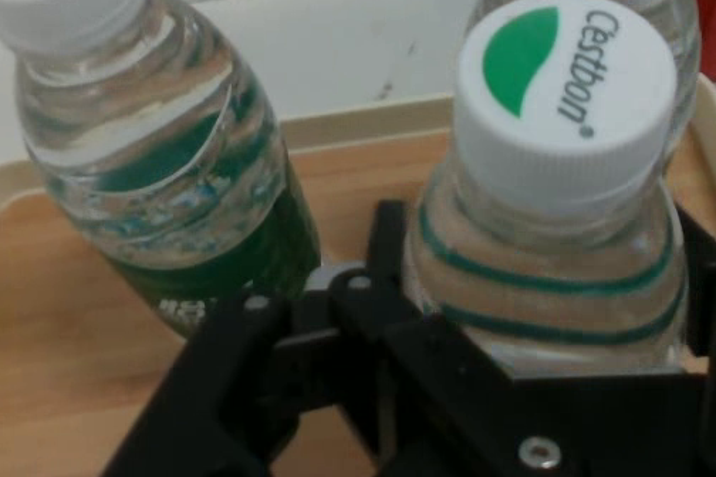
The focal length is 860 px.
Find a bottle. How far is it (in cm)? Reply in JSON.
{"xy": [155, 141], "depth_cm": 18.6}
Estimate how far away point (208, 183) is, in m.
0.201
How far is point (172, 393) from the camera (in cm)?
11.6
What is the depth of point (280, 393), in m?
0.139
